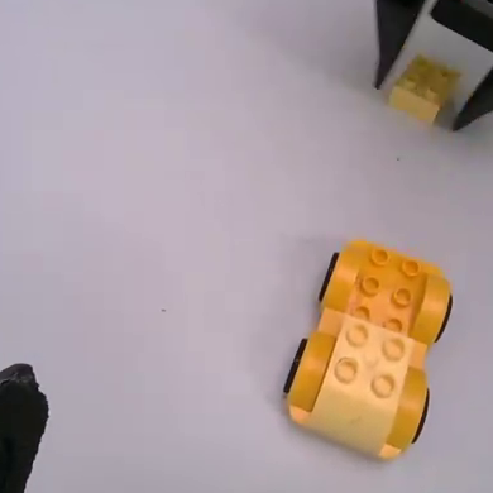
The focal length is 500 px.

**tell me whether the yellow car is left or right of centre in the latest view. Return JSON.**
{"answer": "right"}

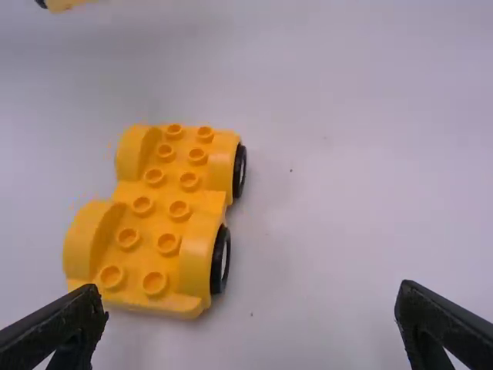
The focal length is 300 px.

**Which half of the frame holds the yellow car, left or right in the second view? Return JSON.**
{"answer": "left"}

